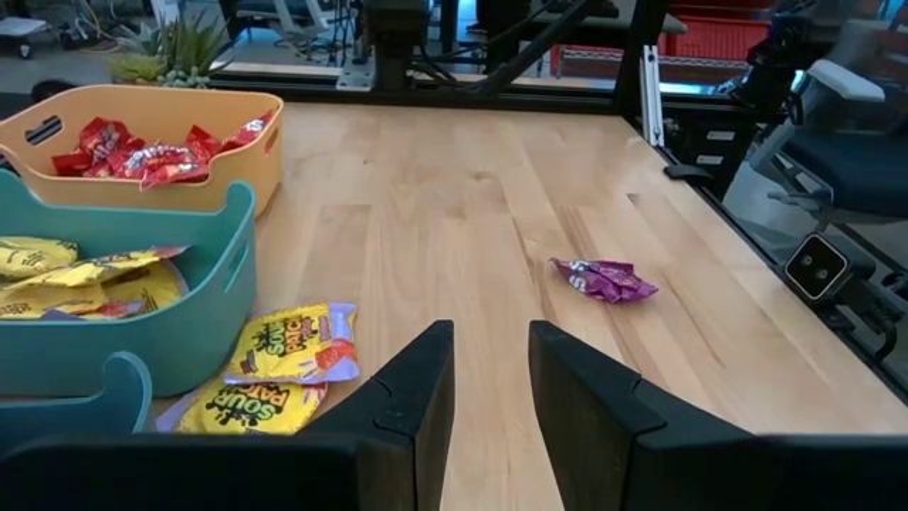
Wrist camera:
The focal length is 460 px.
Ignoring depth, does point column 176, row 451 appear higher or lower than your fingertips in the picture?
Lower
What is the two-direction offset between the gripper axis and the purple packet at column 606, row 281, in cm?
Right 10.9 centimetres; down 8.7 centimetres
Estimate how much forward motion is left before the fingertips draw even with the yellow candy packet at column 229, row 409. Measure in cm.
11.2 centimetres
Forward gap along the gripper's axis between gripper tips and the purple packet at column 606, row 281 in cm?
24.7 centimetres
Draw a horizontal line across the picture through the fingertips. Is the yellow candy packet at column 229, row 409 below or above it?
Below
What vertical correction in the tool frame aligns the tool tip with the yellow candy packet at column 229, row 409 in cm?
Down 10.8 centimetres
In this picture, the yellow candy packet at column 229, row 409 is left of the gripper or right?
Left
